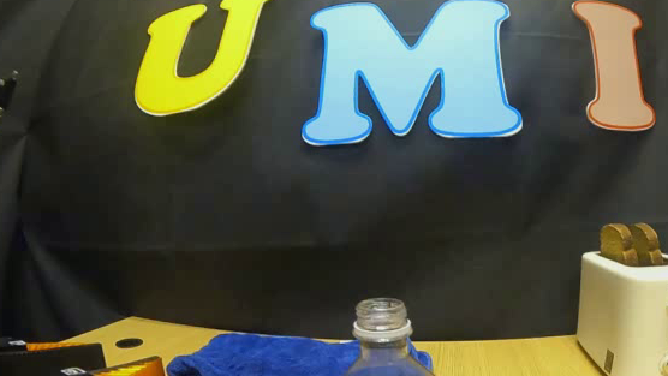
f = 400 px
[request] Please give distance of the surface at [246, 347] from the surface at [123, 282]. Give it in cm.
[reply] Approximately 38.1 cm.
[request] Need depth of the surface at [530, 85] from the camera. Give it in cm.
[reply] Depth: 56.7 cm.
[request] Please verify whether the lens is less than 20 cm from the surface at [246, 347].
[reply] No
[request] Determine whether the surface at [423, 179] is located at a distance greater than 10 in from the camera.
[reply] Yes
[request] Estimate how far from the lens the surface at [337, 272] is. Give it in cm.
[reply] Estimated at 62.2 cm.
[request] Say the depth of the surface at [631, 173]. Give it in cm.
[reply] Around 50.5 cm.
